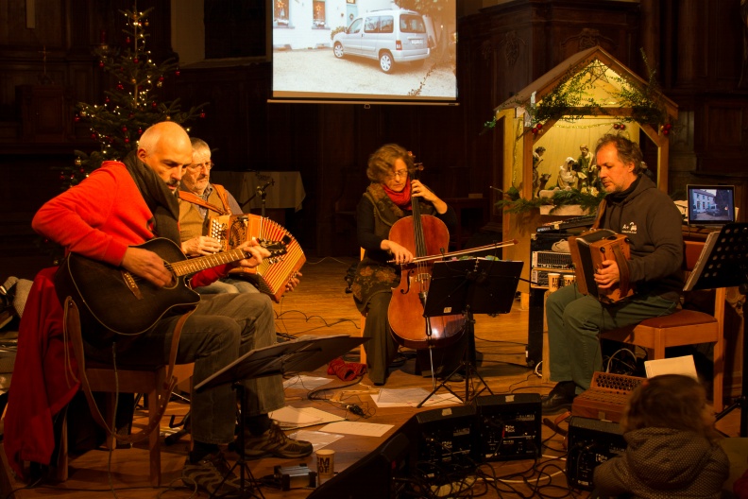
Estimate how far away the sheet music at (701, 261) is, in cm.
416.0
